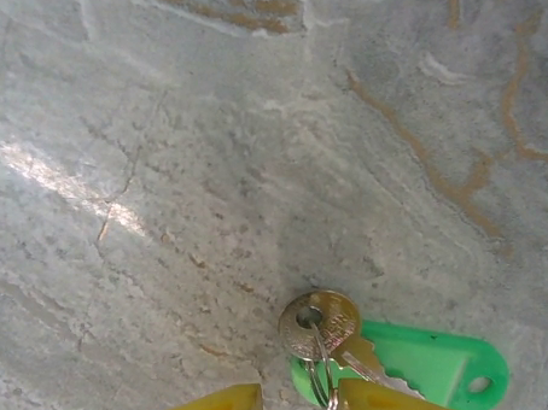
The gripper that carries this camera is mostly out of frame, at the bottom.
Is the gripper to the left of the green plastic tag at column 430, row 368 in the image? Yes or no? -> yes
Robot: what's my move to the silver key at column 319, row 324 in my own frame, on all axes? -> 0.4 centimetres right, 1.3 centimetres up, 0.9 centimetres forward
How far forward until the jaws are level with the green plastic tag at column 430, row 368? -> 0.9 centimetres
My hand camera: how far up or down to the green plastic tag at column 430, row 368 from my aim? -> 0.1 centimetres up
